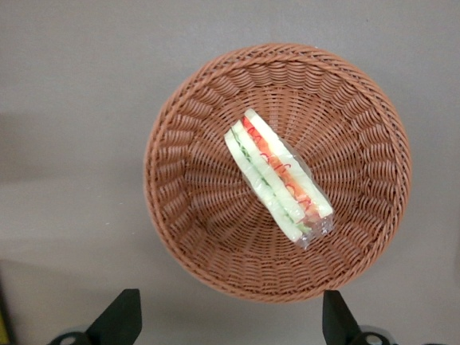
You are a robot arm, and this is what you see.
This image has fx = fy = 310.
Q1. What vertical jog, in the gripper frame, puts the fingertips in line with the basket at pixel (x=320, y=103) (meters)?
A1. The gripper should go 0.125 m up.

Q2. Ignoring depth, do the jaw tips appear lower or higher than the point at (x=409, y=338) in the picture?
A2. The jaw tips are higher in the picture.

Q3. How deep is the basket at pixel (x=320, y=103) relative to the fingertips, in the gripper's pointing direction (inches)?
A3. Estimated 8.5 in.

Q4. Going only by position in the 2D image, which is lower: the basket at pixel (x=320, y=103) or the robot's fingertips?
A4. The robot's fingertips are lower in the 2D image.

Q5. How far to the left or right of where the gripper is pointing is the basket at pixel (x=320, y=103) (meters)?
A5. Close to 0.086 m right.

